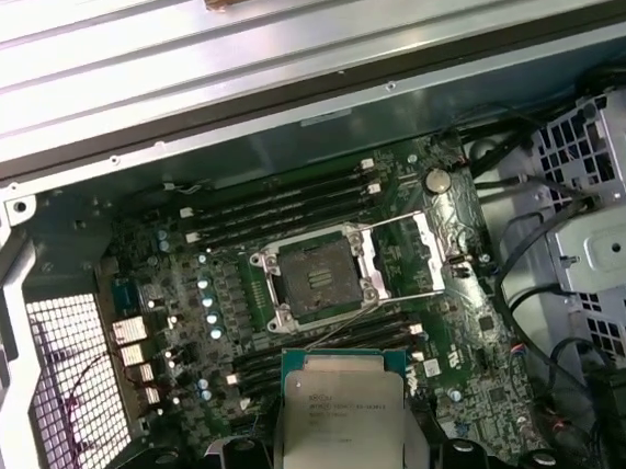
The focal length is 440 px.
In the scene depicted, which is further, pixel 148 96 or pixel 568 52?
pixel 148 96

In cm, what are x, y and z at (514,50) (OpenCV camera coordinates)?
(9.8, -8.9, 20.9)

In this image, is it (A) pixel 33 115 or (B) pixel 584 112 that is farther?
(A) pixel 33 115

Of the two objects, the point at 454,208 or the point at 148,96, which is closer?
the point at 454,208

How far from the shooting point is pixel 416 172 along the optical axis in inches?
14.15

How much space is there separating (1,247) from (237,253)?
0.564 feet

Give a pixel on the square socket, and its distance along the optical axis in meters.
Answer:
[320,276], 0.352 meters

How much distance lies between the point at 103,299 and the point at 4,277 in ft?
0.36

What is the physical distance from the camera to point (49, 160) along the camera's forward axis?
20.8 cm

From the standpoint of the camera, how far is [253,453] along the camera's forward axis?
0.10 m

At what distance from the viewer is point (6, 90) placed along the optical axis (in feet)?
1.26

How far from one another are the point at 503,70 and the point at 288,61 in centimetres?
21.3

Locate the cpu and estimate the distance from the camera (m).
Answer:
(342, 419), 0.152 m

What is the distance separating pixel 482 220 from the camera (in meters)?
0.36

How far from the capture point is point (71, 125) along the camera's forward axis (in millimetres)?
382

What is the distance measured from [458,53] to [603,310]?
0.25 m

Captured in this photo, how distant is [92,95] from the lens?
1.256 ft

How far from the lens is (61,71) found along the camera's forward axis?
1.261 ft

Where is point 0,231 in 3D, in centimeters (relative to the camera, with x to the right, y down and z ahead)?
(-15.1, -0.1, 20.9)
